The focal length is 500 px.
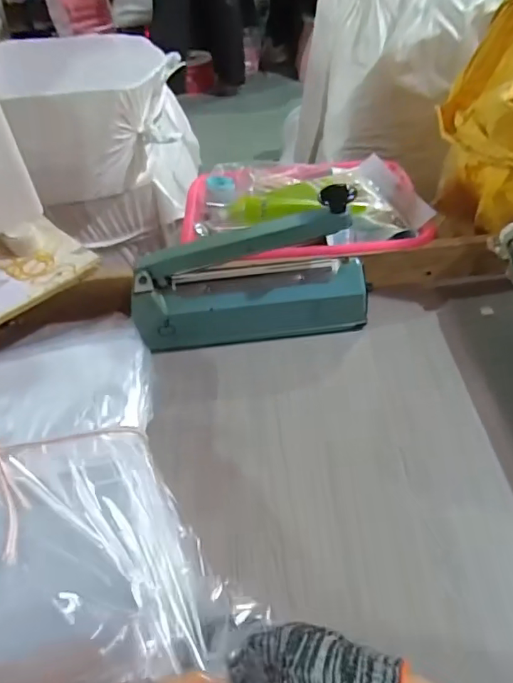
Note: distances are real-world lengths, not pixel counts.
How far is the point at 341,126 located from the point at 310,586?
2.997 feet

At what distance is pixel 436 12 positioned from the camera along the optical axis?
36.62 inches

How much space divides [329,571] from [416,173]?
871 millimetres

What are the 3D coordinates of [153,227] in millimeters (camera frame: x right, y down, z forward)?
(-207, -230, 1012)

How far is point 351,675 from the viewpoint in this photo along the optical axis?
0.32 metres

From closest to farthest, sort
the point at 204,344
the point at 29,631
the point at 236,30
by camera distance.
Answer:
1. the point at 29,631
2. the point at 204,344
3. the point at 236,30

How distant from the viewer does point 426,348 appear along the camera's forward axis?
0.65m

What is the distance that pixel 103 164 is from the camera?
0.92m

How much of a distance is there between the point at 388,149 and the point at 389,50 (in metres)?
0.18

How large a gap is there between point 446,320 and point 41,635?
0.57 meters

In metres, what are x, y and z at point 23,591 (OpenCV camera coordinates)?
(-0.191, 0.205, 0.414)

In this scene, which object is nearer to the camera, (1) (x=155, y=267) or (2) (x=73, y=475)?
(2) (x=73, y=475)

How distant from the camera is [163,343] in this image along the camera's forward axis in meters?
0.66

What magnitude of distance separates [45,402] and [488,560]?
469 millimetres

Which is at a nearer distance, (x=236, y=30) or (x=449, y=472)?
(x=449, y=472)

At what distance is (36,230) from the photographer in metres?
0.73

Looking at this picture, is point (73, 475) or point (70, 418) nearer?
point (73, 475)

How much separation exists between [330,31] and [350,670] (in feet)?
3.91

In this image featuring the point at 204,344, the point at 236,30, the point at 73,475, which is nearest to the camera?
the point at 73,475

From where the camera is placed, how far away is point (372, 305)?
0.70 meters

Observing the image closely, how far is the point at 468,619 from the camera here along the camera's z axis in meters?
0.43

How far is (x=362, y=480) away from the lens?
52.0 centimetres

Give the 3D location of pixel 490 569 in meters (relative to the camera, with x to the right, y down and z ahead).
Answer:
(0.211, 0.206, 0.454)
